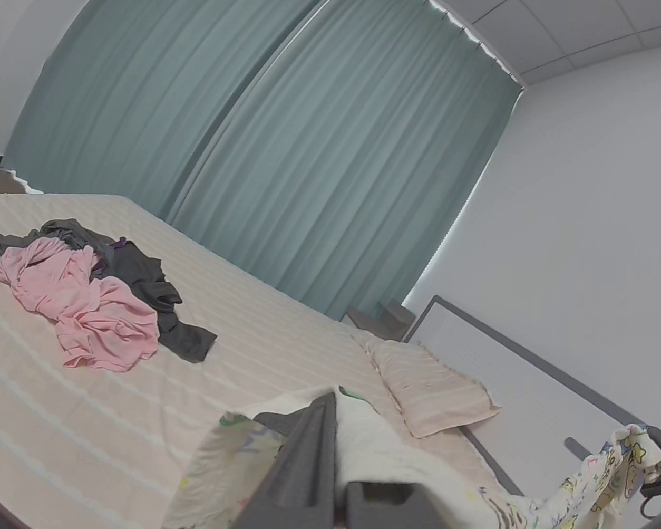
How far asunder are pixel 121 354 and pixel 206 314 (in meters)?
0.382

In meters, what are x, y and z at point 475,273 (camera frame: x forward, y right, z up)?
(1.501, 0.862, -0.056)

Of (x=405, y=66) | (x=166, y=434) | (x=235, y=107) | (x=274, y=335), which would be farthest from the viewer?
(x=405, y=66)

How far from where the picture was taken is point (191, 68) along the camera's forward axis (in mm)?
1402

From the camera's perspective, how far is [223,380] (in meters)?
0.586

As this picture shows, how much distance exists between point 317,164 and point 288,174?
198mm

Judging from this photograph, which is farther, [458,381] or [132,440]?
[458,381]

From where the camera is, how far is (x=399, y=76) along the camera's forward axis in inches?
64.98

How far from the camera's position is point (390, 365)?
1.176 m

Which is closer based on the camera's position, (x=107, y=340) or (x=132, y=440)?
(x=132, y=440)

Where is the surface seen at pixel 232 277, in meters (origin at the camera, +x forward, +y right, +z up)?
(1.285, -0.474, -0.065)

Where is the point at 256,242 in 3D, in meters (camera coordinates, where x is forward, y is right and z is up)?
(1.740, -0.478, 0.140)

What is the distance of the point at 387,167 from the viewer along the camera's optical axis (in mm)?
1788

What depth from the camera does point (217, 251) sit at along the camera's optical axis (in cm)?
170.2

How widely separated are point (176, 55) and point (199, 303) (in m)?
1.667

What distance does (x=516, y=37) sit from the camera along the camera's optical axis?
1.420m

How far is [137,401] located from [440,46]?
8.446ft

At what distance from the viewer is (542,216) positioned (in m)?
1.214

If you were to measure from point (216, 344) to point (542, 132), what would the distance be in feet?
7.335

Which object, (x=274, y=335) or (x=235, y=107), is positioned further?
(x=235, y=107)

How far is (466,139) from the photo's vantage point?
1.840m

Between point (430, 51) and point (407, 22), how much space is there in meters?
0.281

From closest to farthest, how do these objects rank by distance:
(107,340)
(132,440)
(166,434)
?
(132,440), (166,434), (107,340)
